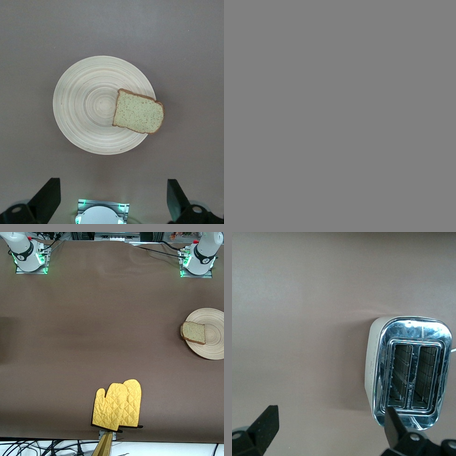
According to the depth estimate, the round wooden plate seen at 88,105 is 0.557 meters from the camera.
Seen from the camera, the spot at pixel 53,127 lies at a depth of 0.605 meters.
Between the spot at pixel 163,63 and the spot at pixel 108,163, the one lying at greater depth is the spot at pixel 108,163.
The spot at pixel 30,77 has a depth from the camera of 0.553 meters.
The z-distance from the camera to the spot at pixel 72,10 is 0.485 meters.
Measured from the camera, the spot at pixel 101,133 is 0.581 meters away.
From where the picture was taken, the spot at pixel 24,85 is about 0.562 meters away.
